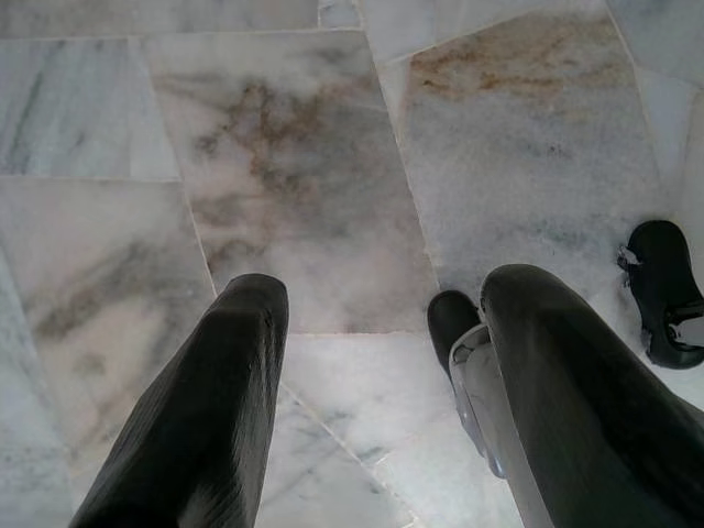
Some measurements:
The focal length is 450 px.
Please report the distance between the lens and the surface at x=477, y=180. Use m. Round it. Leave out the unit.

0.60

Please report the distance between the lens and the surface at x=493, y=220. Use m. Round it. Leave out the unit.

0.60

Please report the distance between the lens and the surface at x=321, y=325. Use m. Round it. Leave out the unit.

0.64

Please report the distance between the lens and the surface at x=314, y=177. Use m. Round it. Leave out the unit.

0.62

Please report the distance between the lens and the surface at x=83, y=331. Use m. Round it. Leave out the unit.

0.68

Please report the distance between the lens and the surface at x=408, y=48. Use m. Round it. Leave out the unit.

0.60

